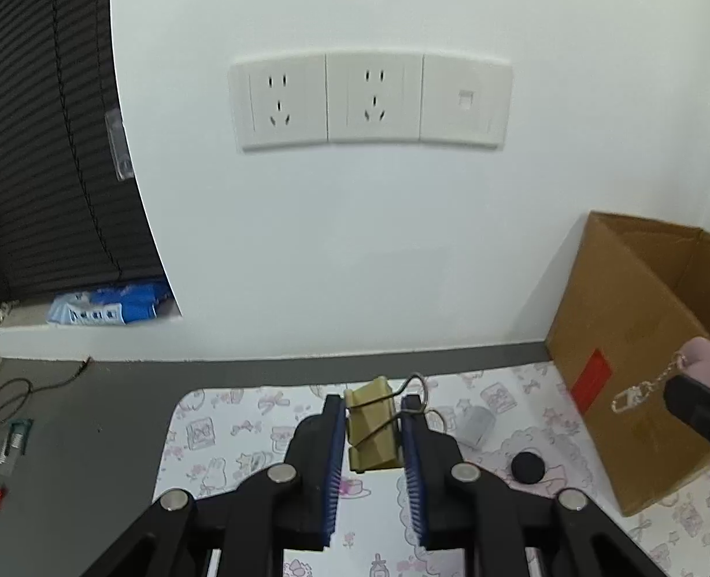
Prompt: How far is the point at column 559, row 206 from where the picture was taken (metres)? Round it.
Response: I'd estimate 0.35 m.

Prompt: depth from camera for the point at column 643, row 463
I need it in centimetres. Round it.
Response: About 24 cm.

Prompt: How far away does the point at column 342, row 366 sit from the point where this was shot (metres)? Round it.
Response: 0.46 m, roughly.

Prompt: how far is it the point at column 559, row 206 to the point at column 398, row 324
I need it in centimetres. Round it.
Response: It's about 25 cm.

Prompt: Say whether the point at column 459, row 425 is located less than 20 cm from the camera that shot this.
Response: no

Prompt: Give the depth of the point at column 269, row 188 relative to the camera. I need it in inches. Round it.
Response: Roughly 13 in.

